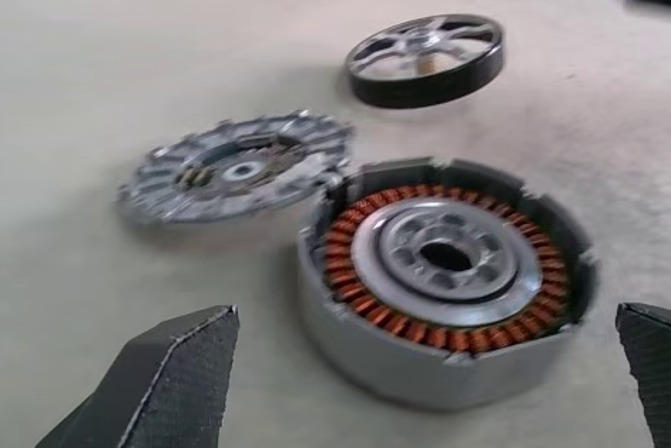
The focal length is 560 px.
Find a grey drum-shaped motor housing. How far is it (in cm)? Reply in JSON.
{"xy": [418, 375], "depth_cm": 12.5}
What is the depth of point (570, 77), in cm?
28.5
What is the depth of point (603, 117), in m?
0.258
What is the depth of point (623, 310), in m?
0.098
